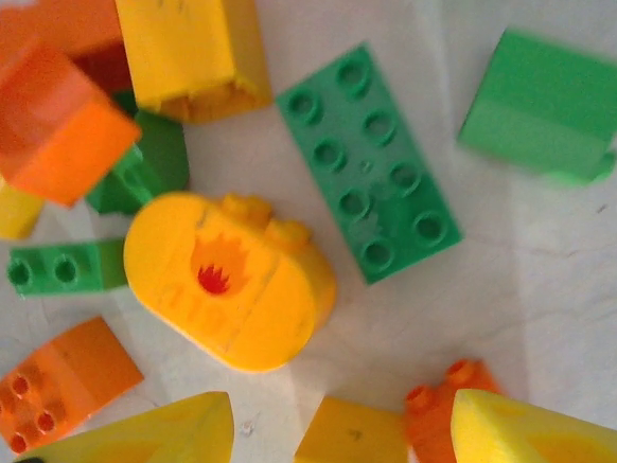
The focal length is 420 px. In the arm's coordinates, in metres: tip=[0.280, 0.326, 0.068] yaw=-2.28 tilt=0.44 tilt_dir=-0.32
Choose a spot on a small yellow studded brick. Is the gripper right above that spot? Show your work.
Small yellow studded brick: pixel (350, 461)
Spot straight below the gripper: (367, 347)
Error right in the picture: about -0.002 m
Error up in the picture: about -0.024 m
Picture right, in the arm's axes = (cos(yaw), sin(yaw)) = (cos(-2.28), sin(-2.28)) = (-0.651, -0.759)
Picture up, in the arm's axes = (-sin(yaw), cos(yaw)) = (0.759, -0.651)
Move = error right * picture right + error up * picture up = -0.002 * (-0.651, -0.759) + (-0.024) * (0.759, -0.651) = (-0.017, 0.017) m
Target = tip + move = (0.280, 0.326) + (-0.017, 0.017) = (0.263, 0.343) m
Distance to move = sqrt((-0.017)^2 + 0.017^2) = 0.024 m
Lined up (within 0.02 m)? 0.024 >= 0.02, so no
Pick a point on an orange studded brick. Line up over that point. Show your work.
Orange studded brick: pixel (437, 419)
Spot straight below the gripper: (367, 347)
Error right in the picture: about 0.023 m
Error up in the picture: about -0.017 m
Picture right, in the arm's axes = (cos(yaw), sin(yaw)) = (cos(-2.28), sin(-2.28)) = (-0.651, -0.759)
Picture up, in the arm's axes = (-sin(yaw), cos(yaw)) = (0.759, -0.651)
Move = error right * picture right + error up * picture up = 0.023 * (-0.651, -0.759) + (-0.017) * (0.759, -0.651) = (-0.028, -0.006) m
Target = tip + move = (0.280, 0.326) + (-0.028, -0.006) = (0.252, 0.320) m
Distance to move = sqrt((-0.028)^2 + (-0.006)^2) = 0.029 m
Lined up before moving (within 0.02 m)? 0.029 >= 0.02, so no
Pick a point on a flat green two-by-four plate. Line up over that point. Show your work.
Flat green two-by-four plate: pixel (370, 161)
Spot straight below the gripper: (367, 347)
Error right in the picture: about 0.004 m
Error up in the picture: about 0.060 m
Picture right, in the arm's axes = (cos(yaw), sin(yaw)) = (cos(-2.28), sin(-2.28)) = (-0.651, -0.759)
Picture up, in the arm's axes = (-sin(yaw), cos(yaw)) = (0.759, -0.651)
Move = error right * picture right + error up * picture up = 0.004 * (-0.651, -0.759) + 0.060 * (0.759, -0.651) = (0.043, -0.042) m
Target = tip + move = (0.280, 0.326) + (0.043, -0.042) = (0.323, 0.284) m
Distance to move = sqrt(0.043^2 + (-0.042)^2) = 0.060 m
Lined up before moving (within 0.02 m)? 0.060 >= 0.02, so no
